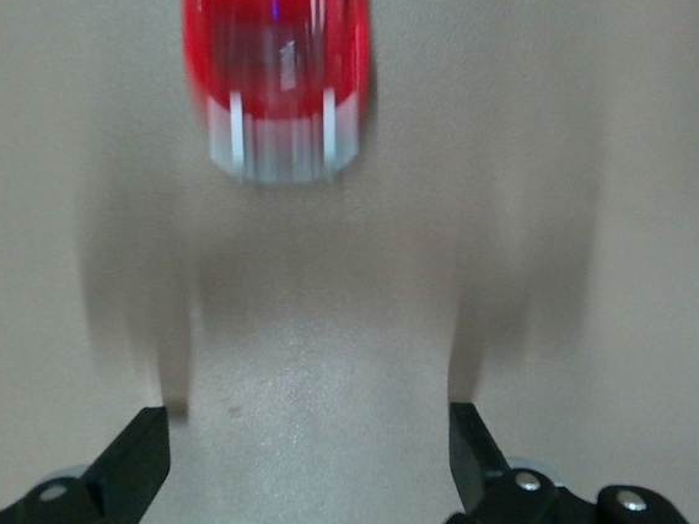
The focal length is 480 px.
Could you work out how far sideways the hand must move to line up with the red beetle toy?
left: 6 millimeters

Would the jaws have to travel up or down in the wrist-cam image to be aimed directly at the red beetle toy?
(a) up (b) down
(a)

